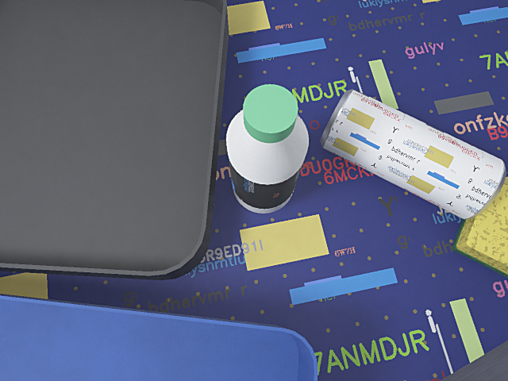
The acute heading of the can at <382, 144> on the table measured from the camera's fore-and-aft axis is 62°.
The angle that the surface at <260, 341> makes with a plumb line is 90°.
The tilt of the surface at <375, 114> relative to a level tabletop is 6°.
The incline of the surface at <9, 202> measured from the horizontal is 0°.
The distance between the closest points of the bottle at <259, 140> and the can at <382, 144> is 2.8 centimeters.
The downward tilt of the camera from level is 73°.
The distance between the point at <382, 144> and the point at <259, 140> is 12.1 centimeters.
